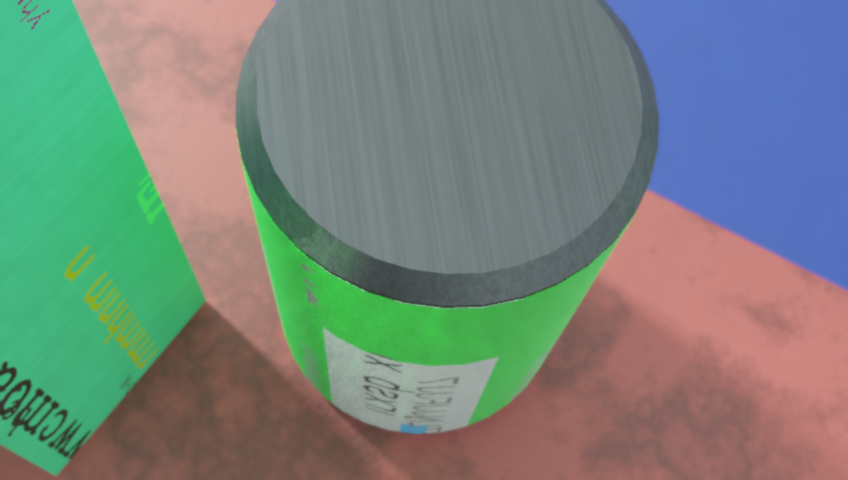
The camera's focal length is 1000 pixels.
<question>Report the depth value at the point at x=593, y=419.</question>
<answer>26.3 centimeters</answer>
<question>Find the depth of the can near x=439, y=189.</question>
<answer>16.4 centimeters</answer>
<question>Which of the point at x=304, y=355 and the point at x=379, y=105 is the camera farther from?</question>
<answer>The point at x=304, y=355</answer>
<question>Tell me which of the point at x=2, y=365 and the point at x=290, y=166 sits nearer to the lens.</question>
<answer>The point at x=290, y=166</answer>
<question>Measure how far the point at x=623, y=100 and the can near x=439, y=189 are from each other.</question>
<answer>3.6 centimeters</answer>
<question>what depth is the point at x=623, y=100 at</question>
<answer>17.2 centimeters</answer>
